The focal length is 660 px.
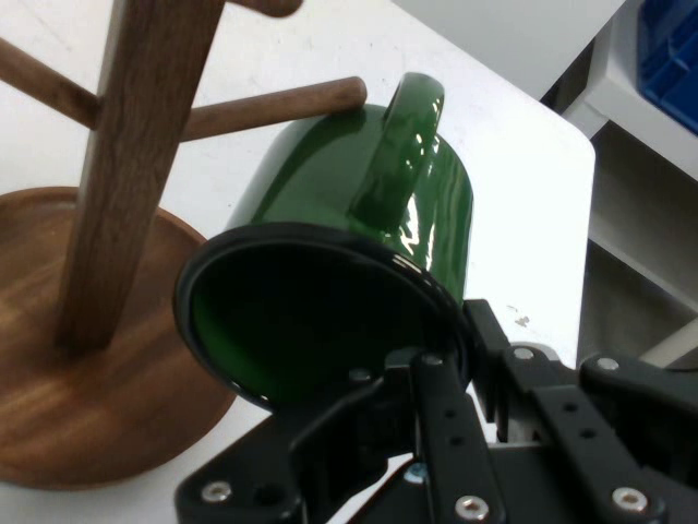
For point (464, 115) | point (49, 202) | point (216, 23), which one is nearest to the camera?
point (216, 23)

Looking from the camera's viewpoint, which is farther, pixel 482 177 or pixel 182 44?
pixel 482 177

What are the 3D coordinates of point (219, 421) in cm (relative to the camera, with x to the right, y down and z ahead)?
(-5.9, 7.3, 30.1)

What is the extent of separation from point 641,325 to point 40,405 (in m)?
1.434

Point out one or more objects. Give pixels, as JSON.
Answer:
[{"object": "mug", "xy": [361, 273]}]

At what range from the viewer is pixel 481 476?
0.100 metres

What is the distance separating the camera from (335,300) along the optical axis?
0.227 m

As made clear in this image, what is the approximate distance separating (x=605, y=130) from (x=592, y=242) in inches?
11.18

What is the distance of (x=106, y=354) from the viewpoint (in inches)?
11.32

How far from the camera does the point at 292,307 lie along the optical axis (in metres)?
0.226

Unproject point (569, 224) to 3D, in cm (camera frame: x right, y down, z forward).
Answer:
(17.8, -3.0, 53.5)

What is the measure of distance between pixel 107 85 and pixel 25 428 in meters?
0.146

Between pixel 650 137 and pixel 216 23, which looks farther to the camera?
pixel 650 137

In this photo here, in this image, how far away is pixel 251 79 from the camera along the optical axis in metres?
0.451

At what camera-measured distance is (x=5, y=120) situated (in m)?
0.341

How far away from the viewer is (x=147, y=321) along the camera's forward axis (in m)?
0.305

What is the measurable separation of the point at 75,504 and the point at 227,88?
274 mm

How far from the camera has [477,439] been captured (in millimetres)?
112
